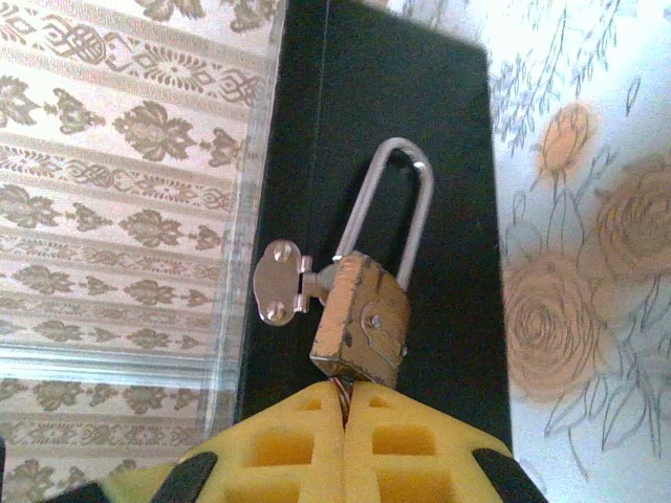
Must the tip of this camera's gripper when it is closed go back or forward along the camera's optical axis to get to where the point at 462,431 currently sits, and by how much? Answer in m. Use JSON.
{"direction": "back", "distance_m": 0.024}

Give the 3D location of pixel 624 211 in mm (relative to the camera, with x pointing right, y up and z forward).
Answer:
(73, 10, 103)

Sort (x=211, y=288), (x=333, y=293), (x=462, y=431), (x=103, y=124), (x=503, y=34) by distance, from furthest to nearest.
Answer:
(x=211, y=288) > (x=103, y=124) > (x=503, y=34) > (x=333, y=293) > (x=462, y=431)

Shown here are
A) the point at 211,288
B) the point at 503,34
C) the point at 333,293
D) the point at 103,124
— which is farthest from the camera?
the point at 211,288

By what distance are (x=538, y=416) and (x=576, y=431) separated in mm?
13

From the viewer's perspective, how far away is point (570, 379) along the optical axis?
110mm

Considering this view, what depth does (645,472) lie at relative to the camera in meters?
0.090

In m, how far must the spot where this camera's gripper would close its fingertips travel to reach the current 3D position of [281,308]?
0.030

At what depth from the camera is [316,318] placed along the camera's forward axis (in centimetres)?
11.0

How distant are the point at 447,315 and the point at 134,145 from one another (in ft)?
1.229

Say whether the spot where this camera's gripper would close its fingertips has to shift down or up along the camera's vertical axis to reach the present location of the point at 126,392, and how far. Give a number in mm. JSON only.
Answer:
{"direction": "down", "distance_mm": 214}

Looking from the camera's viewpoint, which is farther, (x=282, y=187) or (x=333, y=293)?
(x=282, y=187)

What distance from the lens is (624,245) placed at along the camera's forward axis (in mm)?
102

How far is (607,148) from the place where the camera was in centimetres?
11.1

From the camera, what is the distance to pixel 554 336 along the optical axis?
0.386 ft

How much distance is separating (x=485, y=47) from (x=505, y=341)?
12.2 cm

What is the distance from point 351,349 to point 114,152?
1.325 feet

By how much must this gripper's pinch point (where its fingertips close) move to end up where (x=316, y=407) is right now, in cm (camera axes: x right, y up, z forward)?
(-0.6, 0.5, -1.2)

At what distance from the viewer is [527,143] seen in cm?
14.0

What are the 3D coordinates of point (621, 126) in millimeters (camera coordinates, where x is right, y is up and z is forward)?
(76, 33, 108)

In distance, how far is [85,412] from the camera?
0.675 meters

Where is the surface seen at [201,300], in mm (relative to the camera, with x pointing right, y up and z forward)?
(-206, -74, 616)

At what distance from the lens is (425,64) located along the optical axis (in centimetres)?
15.8

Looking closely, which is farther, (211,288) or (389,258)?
(211,288)

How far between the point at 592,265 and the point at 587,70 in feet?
0.194

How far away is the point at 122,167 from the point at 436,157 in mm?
375

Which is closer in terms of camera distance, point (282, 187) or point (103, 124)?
point (282, 187)
